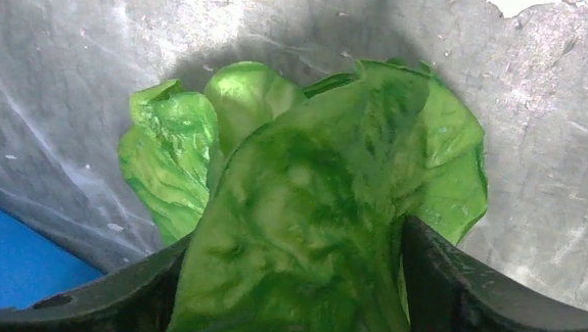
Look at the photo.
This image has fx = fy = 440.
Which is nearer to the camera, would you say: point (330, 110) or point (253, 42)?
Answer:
point (330, 110)
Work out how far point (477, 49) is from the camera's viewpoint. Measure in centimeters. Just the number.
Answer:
14.0
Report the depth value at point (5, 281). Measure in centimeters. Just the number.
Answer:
19.0
